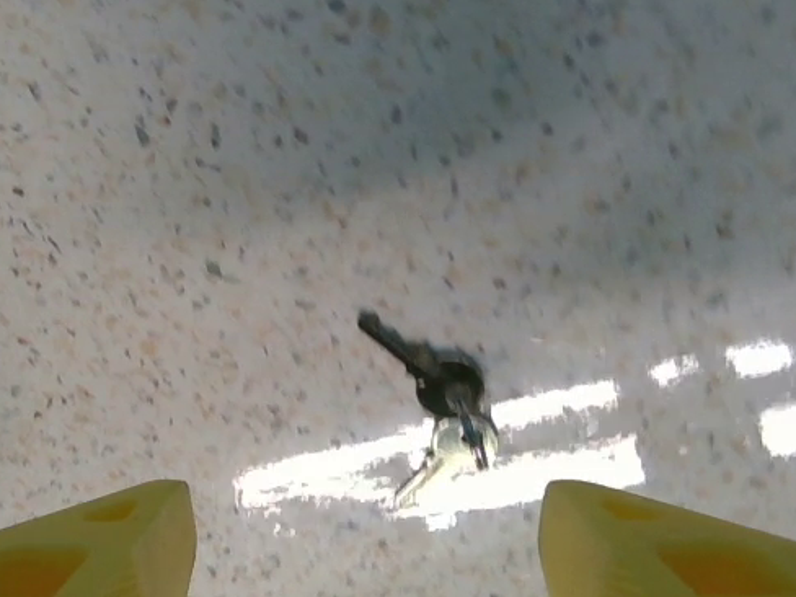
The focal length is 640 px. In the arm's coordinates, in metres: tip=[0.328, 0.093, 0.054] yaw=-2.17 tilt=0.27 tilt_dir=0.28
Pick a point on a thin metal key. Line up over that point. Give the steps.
Thin metal key: at (449, 455)
Going straight down, the gripper lands at: (409, 378)
Offset right in the image ≈ 0.009 m
Offset up in the image ≈ -0.018 m
Image right, in the arm's axes = (cos(yaw), sin(yaw)) = (cos(-2.17), sin(-2.17)) = (-0.564, -0.826)
Image up, in the arm's axes = (-sin(yaw), cos(yaw)) = (0.826, -0.564)
Move = offset right × image right + offset up × image up = 0.009 × (-0.564, -0.826) + (-0.018) × (0.826, -0.564) = (-0.020, 0.003) m
Target = tip + move = (0.328, 0.093) + (-0.020, 0.003) = (0.308, 0.096) m
Distance to move = √((-0.020)² + 0.003²) = 0.02022 m
Lined up before moving (within 0.02 m)? 0.02022 ≥ 0.02, so no
